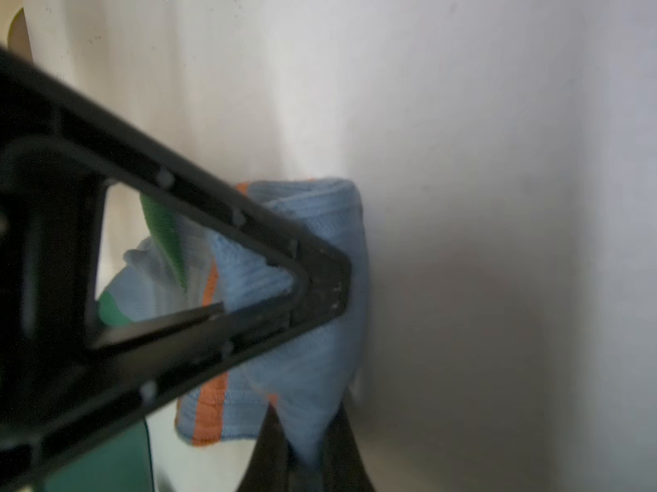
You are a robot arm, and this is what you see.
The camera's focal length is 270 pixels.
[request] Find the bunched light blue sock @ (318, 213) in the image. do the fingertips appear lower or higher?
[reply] lower
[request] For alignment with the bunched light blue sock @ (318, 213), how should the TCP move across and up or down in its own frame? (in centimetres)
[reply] 0.4 cm right and 6.2 cm up
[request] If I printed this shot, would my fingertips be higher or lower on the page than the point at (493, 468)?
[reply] higher
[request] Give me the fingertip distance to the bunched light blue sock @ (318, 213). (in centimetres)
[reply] 6.3 cm
